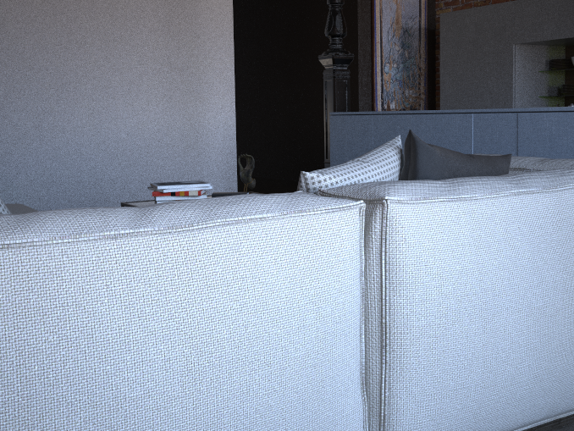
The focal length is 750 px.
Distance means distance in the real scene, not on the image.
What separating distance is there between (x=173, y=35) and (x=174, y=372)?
5.86m

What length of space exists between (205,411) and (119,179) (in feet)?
18.1

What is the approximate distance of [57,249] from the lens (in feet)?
4.24

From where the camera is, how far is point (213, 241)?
144 cm

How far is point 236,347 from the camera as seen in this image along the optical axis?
1.44m

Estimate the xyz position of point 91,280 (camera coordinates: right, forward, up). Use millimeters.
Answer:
(-341, 1312, -113)

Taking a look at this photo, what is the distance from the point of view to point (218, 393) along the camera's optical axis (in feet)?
4.67

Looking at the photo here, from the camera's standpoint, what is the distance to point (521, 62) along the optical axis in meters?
6.79

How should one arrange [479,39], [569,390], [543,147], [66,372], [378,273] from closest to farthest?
1. [66,372]
2. [378,273]
3. [569,390]
4. [543,147]
5. [479,39]

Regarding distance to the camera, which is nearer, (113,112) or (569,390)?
(569,390)

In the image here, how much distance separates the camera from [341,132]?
518 cm

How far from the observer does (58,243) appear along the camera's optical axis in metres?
1.30

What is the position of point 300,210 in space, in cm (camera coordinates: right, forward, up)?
(3, 156, 1)

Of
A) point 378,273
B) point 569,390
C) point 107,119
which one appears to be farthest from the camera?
point 107,119

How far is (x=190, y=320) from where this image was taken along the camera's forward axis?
1395mm

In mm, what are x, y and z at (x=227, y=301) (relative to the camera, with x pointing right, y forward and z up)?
(-114, 1438, -164)

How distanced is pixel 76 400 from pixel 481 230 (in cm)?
102

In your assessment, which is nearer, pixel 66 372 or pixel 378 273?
pixel 66 372

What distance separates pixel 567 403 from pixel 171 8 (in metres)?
5.62

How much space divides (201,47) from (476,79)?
2.63 m

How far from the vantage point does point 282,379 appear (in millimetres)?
1506

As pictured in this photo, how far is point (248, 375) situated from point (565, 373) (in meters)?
0.96

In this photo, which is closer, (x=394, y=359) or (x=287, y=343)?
(x=287, y=343)
